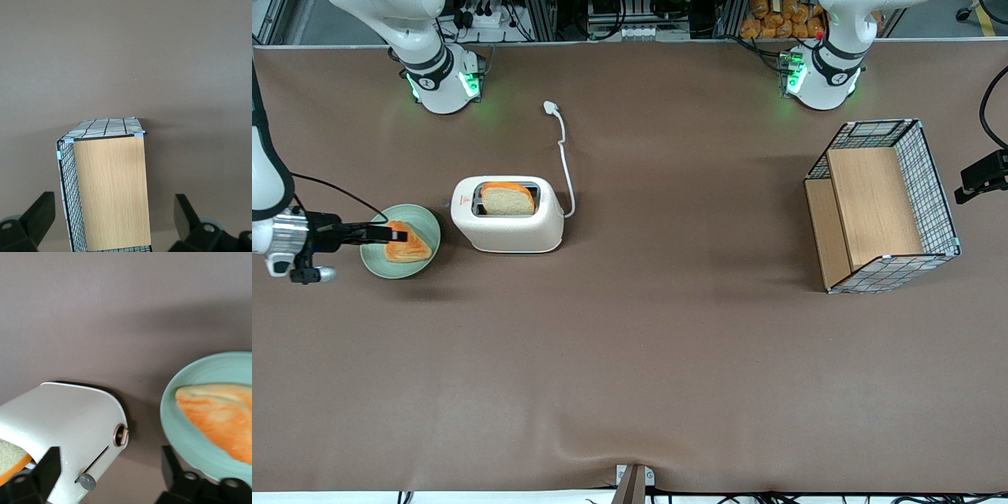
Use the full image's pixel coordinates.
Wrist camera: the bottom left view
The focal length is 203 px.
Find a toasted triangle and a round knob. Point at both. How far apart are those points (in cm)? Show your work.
Toasted triangle: pixel (230, 419), depth ≈ 23.1 cm
Round knob: pixel (121, 435), depth ≈ 33.9 cm
Gap in the image plane ≈ 13.6 cm
Depth gap = 33.9 - 23.1 = 10.8 cm
Straight-line distance = √(gap in the image plane² + depth gap²) = √(13.6² + 10.8²) = 17.4 cm
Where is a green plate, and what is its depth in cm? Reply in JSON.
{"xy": [173, 401], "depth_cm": 30.3}
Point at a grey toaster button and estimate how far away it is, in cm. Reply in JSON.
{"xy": [85, 481], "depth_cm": 25.4}
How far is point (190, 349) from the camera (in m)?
0.272
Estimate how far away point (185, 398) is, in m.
0.267
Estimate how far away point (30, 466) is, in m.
0.293
